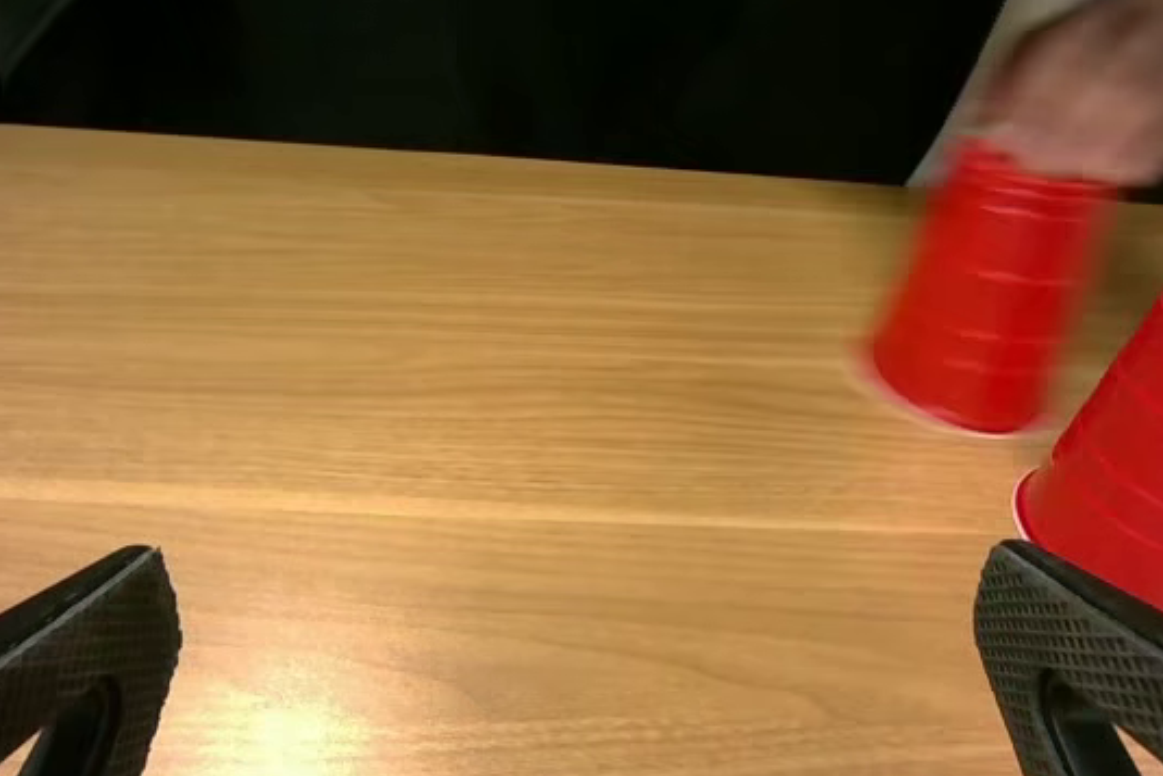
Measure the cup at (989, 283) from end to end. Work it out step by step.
Physical size ≈ 11.4 cm
Endpoints: (941, 421), (1028, 175)
Size in the image = √((1028 - 941)² + (421 - 175)²) = 261 px
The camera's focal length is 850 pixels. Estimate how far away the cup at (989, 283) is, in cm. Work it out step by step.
Distance = focal length · physical size / size in the image = 850 · 11.4 / 261 = 37.1 cm
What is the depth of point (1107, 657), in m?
0.07
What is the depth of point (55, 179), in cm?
52.1
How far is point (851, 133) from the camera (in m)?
0.66
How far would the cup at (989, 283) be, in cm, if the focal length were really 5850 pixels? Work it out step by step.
Distance = focal length · physical size / size in the image = 5850 · 11.4 / 261 = 255.5 cm
